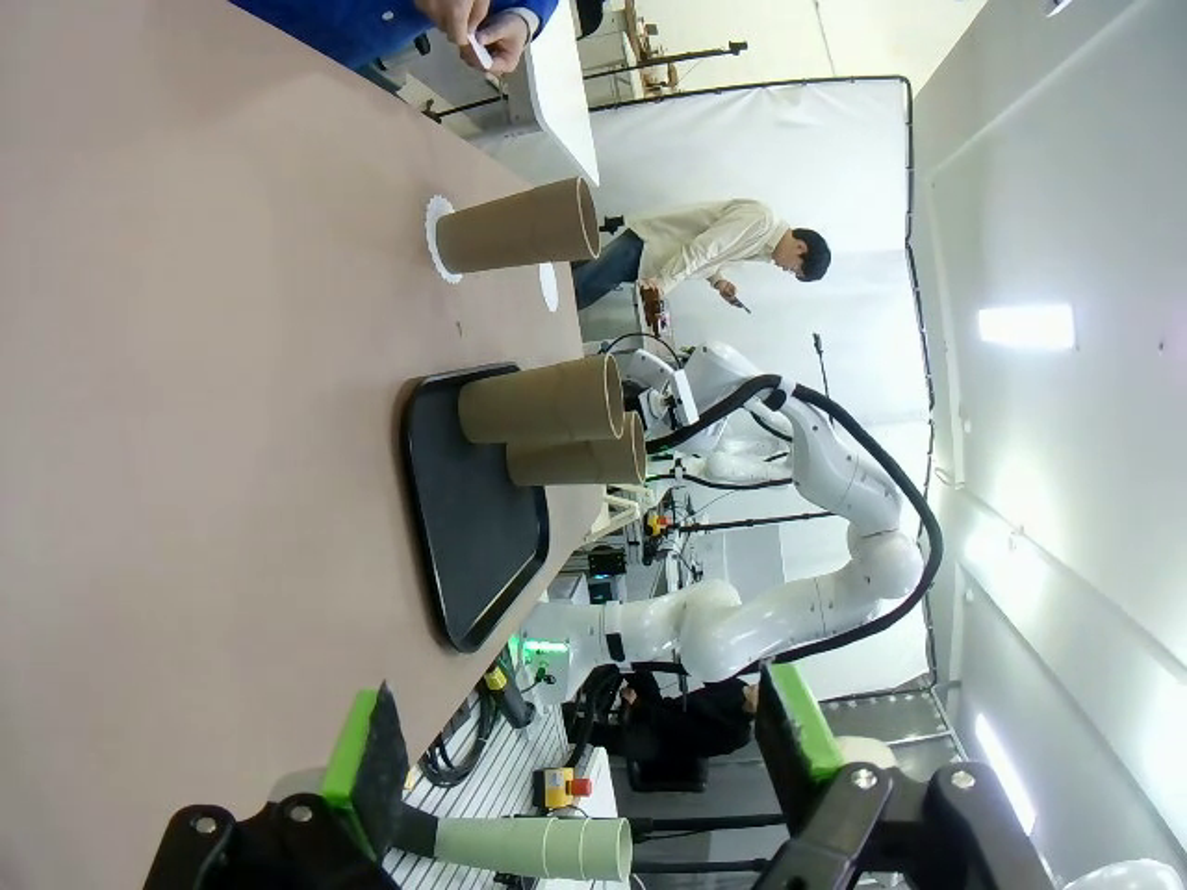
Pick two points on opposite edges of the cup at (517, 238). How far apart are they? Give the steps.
True size ~ 7.0 cm
Edge pixels: (513, 195), (520, 264)
Apparent size = sqrt((520 - 513)**2 + (264 - 195)**2) = 69 px
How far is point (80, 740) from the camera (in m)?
0.221
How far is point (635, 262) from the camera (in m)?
2.779
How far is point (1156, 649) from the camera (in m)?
1.726
